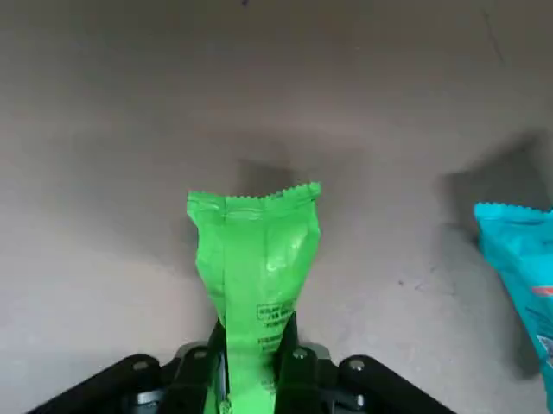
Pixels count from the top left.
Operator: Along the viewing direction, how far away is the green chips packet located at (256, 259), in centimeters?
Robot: That's 12.1 cm.
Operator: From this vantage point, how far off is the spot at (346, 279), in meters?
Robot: It's 0.168 m away.
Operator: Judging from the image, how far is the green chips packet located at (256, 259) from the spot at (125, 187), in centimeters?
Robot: That's roughly 8.2 cm.
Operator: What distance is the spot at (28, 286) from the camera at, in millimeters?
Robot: It's about 168 mm away.
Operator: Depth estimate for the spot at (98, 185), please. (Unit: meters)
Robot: The camera is 0.162 m from the spot at (98, 185).
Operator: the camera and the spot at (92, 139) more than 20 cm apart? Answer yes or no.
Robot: No.
